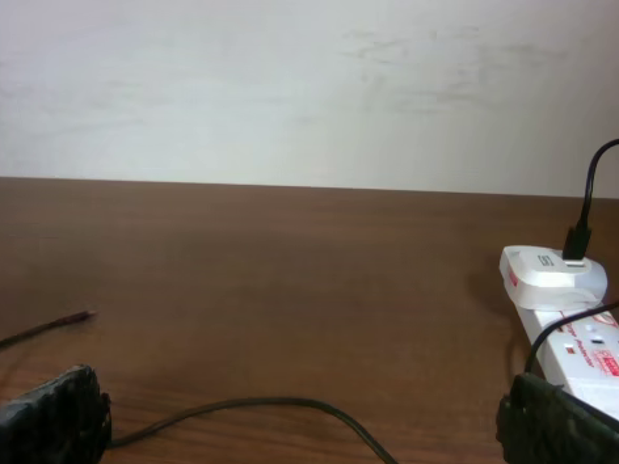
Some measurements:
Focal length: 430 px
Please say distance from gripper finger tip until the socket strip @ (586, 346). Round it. Around 29 centimetres.
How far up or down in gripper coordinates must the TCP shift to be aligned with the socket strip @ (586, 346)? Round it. 13 centimetres down.
